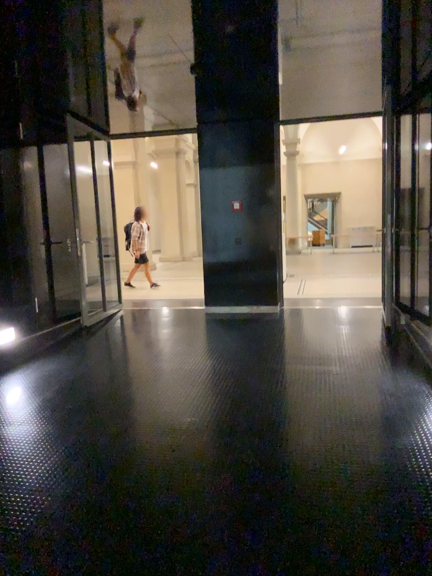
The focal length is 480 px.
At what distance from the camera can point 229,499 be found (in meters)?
2.46

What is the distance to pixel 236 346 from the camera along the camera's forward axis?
4.93 metres

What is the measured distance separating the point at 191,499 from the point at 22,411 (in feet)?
5.93

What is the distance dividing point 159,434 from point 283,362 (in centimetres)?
161

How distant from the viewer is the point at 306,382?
393cm

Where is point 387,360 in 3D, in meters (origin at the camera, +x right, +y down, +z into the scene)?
(1.53, 0.66, 4.31)

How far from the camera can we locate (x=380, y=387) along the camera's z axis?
3.74 metres

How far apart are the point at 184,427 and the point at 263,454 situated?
639 mm

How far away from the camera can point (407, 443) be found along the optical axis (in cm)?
291

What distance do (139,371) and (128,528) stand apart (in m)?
2.19

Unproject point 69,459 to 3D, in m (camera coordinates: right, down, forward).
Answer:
(-0.90, 1.06, 2.93)

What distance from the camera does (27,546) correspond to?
7.21 ft

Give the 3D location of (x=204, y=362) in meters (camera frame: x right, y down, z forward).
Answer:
(-0.12, 0.72, 4.55)

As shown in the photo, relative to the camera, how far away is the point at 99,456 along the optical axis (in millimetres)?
2951

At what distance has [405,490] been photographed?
246cm

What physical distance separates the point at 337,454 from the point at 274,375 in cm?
133

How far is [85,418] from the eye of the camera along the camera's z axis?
3490 millimetres
